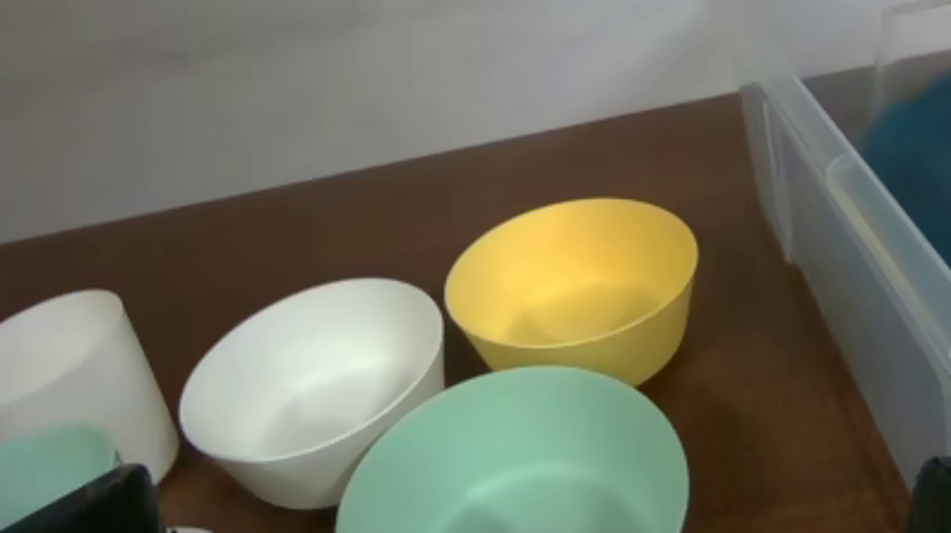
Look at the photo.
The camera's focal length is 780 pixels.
Seen from the wrist camera, the round white cup at (320, 370) is offset from the fingertips by 0.113 meters to the left.
In the gripper's forward direction, the gap from the tips to the round white cup at (320, 370) measures 0.250 meters.
